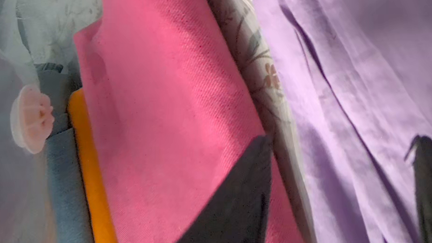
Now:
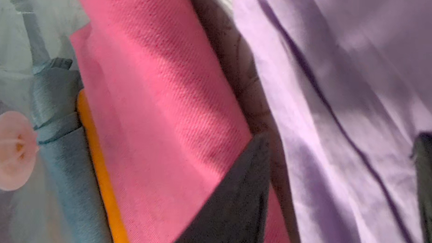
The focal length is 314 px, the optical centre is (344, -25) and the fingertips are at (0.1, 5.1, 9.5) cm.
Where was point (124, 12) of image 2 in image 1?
out of view
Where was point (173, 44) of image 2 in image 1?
[195, 22]
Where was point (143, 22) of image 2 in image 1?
[172, 3]
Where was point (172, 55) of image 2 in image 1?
[194, 30]
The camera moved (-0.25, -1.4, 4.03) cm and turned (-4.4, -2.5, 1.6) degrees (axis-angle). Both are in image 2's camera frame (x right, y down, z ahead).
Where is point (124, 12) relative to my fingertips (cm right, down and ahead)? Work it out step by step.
In image 1: out of view, so can't triangulate
Estimated depth ≈ 13.6 cm
Right of the camera = (x - centre x) * depth / focal length = (124 - 344) * 13.6 / 314 = -9.5 cm
Down from the camera = (y - centre y) * depth / focal length = (12 - (-25)) * 13.6 / 314 = 1.6 cm
From the fingertips = (right, down, depth) - fingertips = (-9.5, 1.6, 13.6) - (0.1, 5.1, 9.5) = (-9.6, -3.5, 4.1) cm
Between the fingers? no
